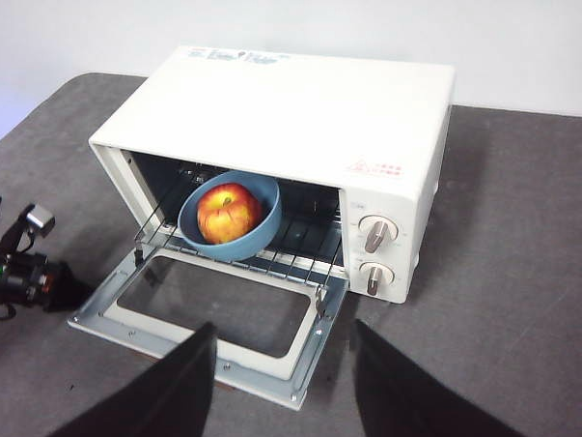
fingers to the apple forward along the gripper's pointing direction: 33.2 centimetres
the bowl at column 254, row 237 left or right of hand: left
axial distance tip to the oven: 34.0 centimetres
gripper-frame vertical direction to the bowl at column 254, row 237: down
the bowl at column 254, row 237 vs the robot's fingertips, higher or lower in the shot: higher
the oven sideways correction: right by 5.1 centimetres
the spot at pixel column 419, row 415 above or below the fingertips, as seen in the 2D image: below
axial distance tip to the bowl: 30.6 centimetres
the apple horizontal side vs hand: left
